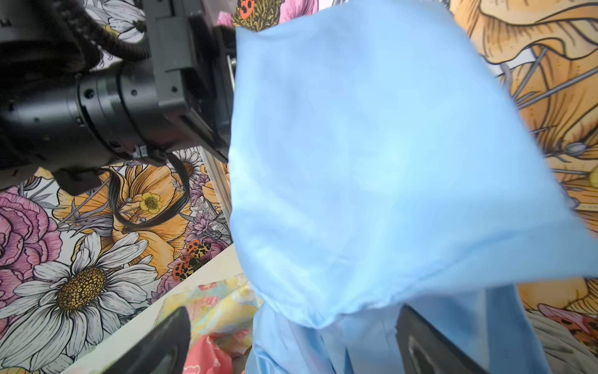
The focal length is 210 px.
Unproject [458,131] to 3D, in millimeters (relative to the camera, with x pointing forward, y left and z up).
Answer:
(80, -63, 23)

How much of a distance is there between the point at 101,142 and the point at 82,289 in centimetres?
65.3

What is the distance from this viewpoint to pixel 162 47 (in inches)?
4.02

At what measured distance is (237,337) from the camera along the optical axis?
0.42 meters

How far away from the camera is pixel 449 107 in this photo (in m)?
0.08

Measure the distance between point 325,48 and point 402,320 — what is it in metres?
0.14

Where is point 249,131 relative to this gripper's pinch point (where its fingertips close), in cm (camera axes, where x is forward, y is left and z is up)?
(1.6, 2.2, 8.3)

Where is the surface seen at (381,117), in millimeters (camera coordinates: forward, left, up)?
(99, -42, 35)

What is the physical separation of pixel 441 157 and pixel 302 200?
0.195ft

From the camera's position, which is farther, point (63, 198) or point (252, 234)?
point (63, 198)

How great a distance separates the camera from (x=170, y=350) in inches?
3.06

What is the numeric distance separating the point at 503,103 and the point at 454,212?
0.135 ft

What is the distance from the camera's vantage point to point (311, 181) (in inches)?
4.15

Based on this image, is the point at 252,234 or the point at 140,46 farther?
the point at 140,46

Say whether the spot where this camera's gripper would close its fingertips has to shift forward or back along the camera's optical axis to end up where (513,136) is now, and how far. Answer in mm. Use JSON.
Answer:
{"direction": "back", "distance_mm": 23}

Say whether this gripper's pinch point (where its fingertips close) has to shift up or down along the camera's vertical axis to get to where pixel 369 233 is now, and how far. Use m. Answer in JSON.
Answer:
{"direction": "up", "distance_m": 0.036}

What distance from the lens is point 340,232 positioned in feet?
0.31

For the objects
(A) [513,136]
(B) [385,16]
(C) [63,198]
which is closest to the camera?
(A) [513,136]

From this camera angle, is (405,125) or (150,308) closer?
(405,125)

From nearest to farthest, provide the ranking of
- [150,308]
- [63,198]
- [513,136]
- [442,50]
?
[513,136], [442,50], [63,198], [150,308]

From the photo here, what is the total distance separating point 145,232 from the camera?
25.17 inches

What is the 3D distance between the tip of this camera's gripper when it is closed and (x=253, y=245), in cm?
3.6

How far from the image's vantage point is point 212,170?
2.523ft

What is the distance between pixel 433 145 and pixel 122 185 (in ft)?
2.42

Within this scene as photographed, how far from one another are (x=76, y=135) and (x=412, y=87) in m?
0.18

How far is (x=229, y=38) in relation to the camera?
0.13 metres

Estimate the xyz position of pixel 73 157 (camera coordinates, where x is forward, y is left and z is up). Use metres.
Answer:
(0.131, 0.138, 0.024)
